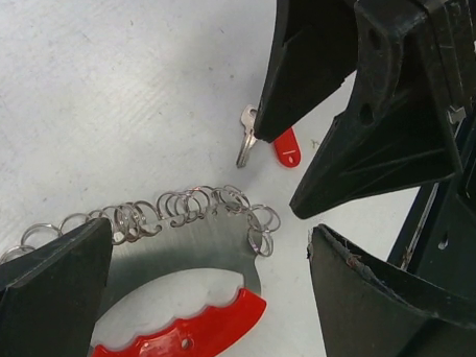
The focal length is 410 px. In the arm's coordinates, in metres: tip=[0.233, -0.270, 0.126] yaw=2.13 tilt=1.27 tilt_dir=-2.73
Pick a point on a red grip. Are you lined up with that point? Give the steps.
Red grip: at (188, 342)
Spot straight below the gripper: (137, 269)
Error right in the image ~ 0.033 m
Error up in the image ~ -0.041 m
Image right, in the arm's axes = (cos(yaw), sin(yaw)) = (cos(2.13), sin(2.13)) = (-0.531, 0.848)
Image up, in the arm's axes = (-sin(yaw), cos(yaw)) = (-0.848, -0.531)
Move = error right * image right + error up * image up = 0.033 * (-0.531, 0.848) + (-0.041) * (-0.848, -0.531) = (0.017, 0.050) m
New position = tip + move = (0.233, -0.270) + (0.017, 0.050) = (0.250, -0.220) m
Length of the move = sqrt(0.017**2 + 0.050**2) = 0.053 m
Lined up (within 0.02 m)? 0.053 >= 0.02, so no
